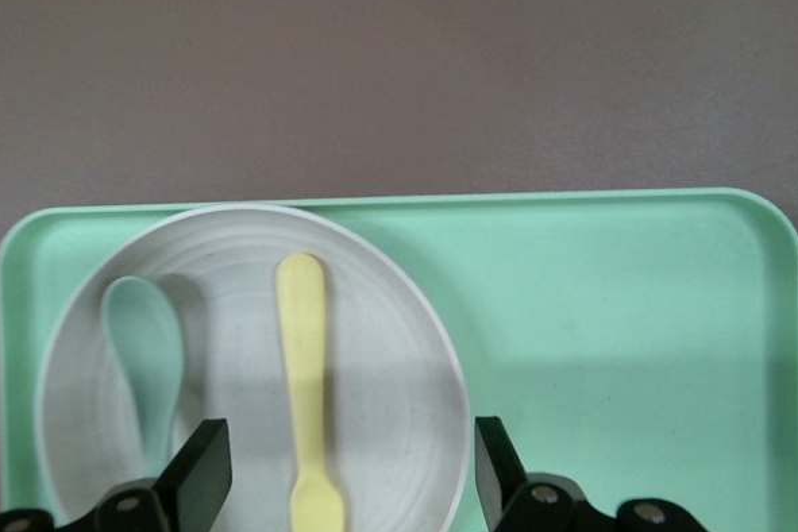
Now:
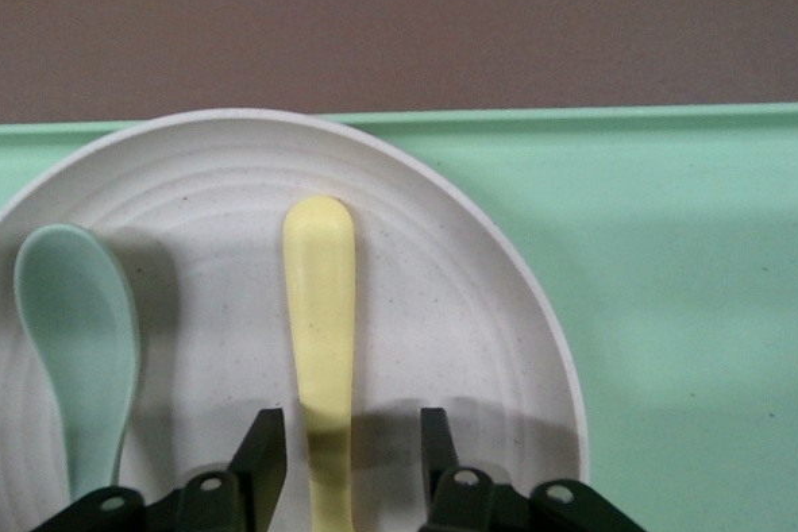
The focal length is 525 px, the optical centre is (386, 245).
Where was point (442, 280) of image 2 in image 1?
[383, 308]
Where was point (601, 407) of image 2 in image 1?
[492, 393]
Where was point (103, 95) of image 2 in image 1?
[152, 180]
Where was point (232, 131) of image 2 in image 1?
[241, 215]
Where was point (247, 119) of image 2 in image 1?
[251, 209]
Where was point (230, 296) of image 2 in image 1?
[242, 319]
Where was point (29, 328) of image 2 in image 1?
[111, 343]
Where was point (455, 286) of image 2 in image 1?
[392, 313]
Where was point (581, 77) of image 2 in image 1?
[479, 168]
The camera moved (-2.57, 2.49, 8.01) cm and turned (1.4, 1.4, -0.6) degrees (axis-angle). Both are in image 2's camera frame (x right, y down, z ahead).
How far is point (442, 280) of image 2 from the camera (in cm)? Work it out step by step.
Match in image 1: (383, 308)
Lens distortion: small
Corrected for the turn = (383, 308) rotated by (-1.4, -1.4, 0.6) degrees = (369, 321)
Disparity in x = 369 - 442 = -73 px
Pixels from centre = 369 - 386 = -17 px
Depth = (focal length · move right - pixels from centre · move ahead) / disparity = (525 · (-2.57) - (-17) · 8.01) / (-73) = (-1349.25 - (-136.17)) / (-73) = -1213.08 / (-73) = 16.6 cm
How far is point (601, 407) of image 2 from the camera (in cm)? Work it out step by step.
Match in image 1: (492, 393)
Lens distortion: small
Corrected for the turn = (492, 393) rotated by (-1.4, -1.4, 0.6) degrees = (478, 407)
Disparity in x = 478 - 601 = -123 px
Pixels from centre = 478 - 386 = 92 px
Depth = (focal length · move right - pixels from centre · move ahead) / disparity = (525 · (-2.57) - 92 · 8.01) / (-123) = (-1349.25 - 736.92) / (-123) = -2086.17 / (-123) = 17.0 cm
